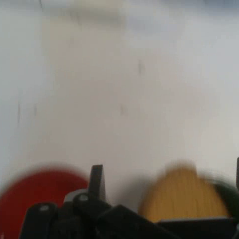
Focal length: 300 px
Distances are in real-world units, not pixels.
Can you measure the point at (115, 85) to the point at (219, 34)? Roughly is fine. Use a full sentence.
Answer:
The point at (219, 34) lies at a distance from the point at (115, 85) of about 0.19m.
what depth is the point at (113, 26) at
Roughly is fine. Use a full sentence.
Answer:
The camera sees the point at (113, 26) at a depth of 0.46m.
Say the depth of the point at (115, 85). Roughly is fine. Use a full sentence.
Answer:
The distance between the camera and the point at (115, 85) comes out to 0.43m.
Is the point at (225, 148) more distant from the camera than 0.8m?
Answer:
no
